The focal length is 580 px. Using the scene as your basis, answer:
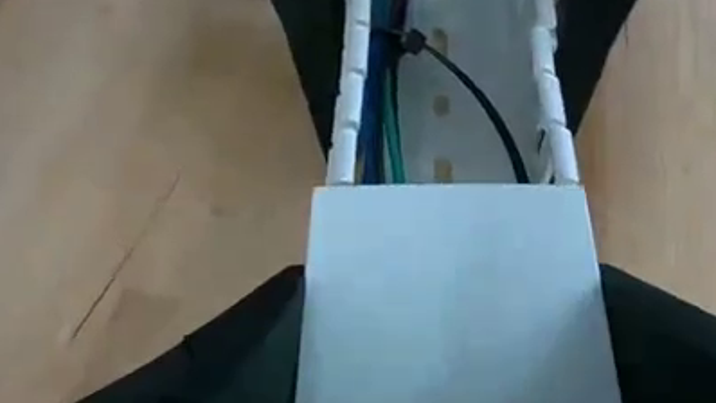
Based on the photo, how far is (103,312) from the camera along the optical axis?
15.6 centimetres

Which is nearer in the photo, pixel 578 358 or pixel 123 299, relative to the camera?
pixel 578 358

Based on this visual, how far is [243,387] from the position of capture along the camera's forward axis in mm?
74

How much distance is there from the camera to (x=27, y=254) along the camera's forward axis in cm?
16.6

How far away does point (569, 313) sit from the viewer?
0.093m

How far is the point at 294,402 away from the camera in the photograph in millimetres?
92

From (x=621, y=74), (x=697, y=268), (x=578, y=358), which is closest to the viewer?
(x=578, y=358)

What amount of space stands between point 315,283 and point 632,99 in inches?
5.00

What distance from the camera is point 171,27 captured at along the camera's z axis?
0.656 feet

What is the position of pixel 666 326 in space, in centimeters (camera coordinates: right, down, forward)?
(4.3, 1.7, 7.8)

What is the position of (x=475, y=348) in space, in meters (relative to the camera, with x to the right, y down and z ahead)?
(0.019, 0.024, 0.093)

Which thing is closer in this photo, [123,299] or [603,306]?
[603,306]

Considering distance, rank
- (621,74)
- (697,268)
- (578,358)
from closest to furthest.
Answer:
(578,358) → (697,268) → (621,74)

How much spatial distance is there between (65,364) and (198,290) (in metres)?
0.036

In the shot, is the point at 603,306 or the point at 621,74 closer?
the point at 603,306

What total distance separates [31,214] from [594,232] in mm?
156

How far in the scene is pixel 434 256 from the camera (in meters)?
0.099

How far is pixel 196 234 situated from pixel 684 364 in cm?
12.6

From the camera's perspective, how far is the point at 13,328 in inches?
6.15

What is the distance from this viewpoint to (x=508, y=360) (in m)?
0.092

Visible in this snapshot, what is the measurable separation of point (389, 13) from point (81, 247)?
103mm

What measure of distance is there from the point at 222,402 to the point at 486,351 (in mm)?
44

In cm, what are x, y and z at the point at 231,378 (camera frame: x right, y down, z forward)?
(-1.5, 2.1, 7.0)
